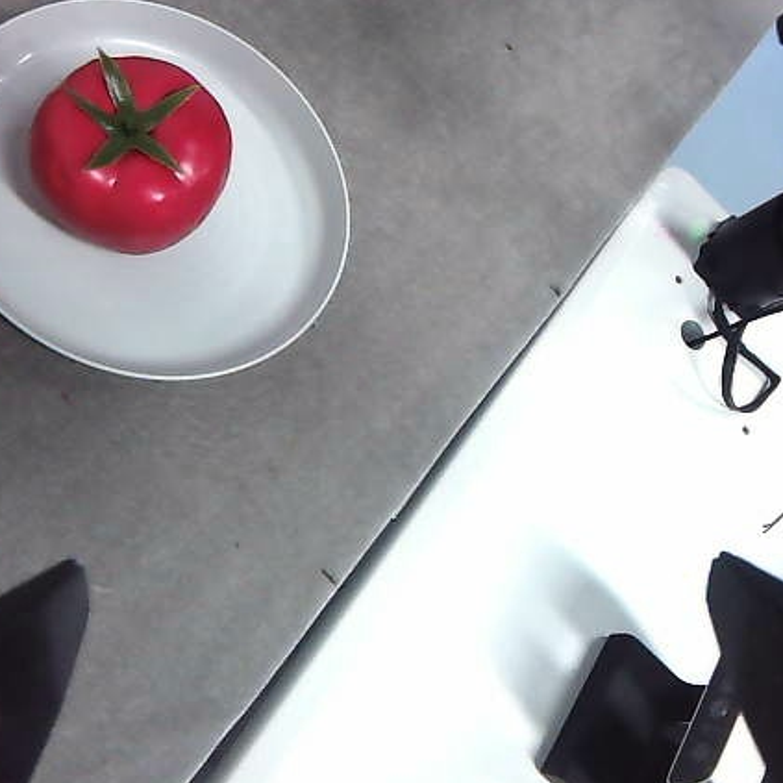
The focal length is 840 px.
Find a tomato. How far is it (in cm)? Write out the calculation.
Position in the image: (130, 139)
Edges: (61, 222), (198, 85)
Size in the image = √((198 - 61)² + (222 - 85)²) = 194 px
Actual size ≈ 8.2 cm
Depth = focal length · actual size / size in the image = 840 · 8.2 / 194 = 35.5 cm
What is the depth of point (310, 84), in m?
0.458
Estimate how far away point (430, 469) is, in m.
0.431
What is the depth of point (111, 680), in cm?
33.8
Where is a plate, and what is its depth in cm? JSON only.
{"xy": [198, 310], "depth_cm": 39.2}
